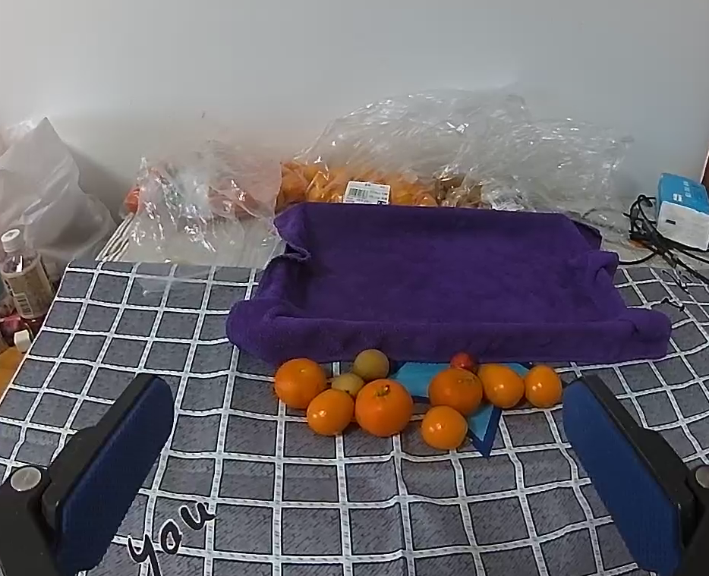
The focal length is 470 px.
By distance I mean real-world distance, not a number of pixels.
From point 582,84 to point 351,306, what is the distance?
1.604 ft

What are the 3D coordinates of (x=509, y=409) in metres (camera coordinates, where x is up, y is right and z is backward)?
(-0.099, 0.123, -0.351)

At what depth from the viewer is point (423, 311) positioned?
17.07 inches

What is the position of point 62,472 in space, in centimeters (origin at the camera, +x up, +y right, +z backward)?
(-3.5, -5.3, -6.9)

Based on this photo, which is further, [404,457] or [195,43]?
[195,43]

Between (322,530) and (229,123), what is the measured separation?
0.56 metres

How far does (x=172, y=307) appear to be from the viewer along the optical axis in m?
0.43

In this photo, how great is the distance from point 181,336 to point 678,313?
19.99 inches

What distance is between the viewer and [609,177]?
58.4cm

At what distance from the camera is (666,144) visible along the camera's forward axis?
63.4 centimetres

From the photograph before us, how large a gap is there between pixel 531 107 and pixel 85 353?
64.5 cm

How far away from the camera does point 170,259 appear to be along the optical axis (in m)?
0.47

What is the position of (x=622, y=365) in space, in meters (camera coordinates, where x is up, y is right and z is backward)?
(-0.077, 0.248, -0.380)

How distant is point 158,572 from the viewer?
232 millimetres

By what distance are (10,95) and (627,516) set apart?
2.919 ft

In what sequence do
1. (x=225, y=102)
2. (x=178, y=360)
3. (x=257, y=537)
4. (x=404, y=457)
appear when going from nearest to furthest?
(x=257, y=537), (x=404, y=457), (x=178, y=360), (x=225, y=102)

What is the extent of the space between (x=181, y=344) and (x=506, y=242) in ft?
1.23

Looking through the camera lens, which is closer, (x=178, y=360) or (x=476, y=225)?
(x=178, y=360)

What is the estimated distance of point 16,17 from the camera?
1.650 feet

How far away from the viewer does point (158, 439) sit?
3.93 inches

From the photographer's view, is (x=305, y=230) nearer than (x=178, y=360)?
No

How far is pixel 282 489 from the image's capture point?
11.37 inches

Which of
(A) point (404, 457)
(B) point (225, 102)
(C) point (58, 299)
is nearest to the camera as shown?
(A) point (404, 457)
